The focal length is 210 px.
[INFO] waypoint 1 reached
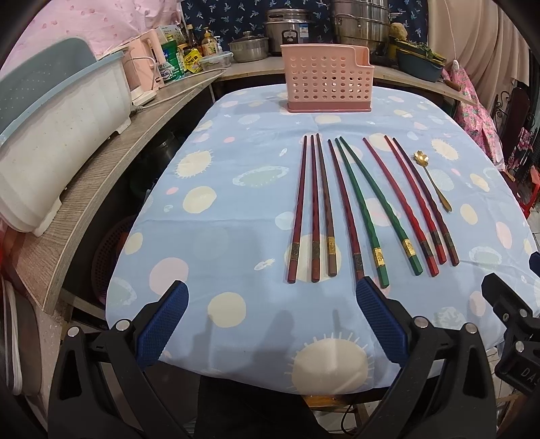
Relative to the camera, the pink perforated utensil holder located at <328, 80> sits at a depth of 32.4 centimeters.
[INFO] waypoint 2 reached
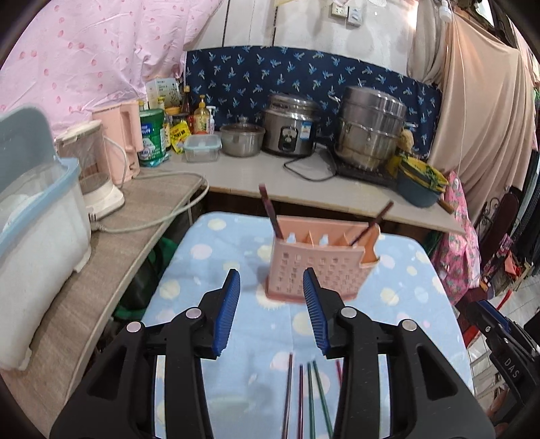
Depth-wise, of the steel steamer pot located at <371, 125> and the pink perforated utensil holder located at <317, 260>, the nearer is the pink perforated utensil holder.
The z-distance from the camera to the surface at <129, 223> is 38.4 centimeters.
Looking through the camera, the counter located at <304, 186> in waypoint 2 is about 66.4 centimeters away.
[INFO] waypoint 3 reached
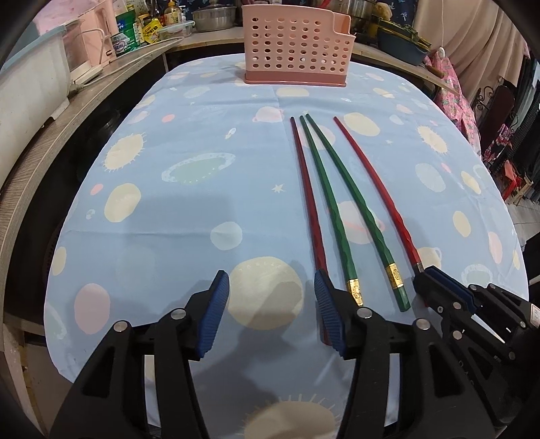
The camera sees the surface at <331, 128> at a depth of 22.7 centimeters.
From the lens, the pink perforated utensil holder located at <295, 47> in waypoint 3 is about 24.0 centimeters away.
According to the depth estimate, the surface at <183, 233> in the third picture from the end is 22.8 centimeters from the camera.
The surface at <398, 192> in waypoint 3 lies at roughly 18.1 centimeters from the camera.
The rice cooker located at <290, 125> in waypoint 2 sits 75.8 centimeters from the camera.
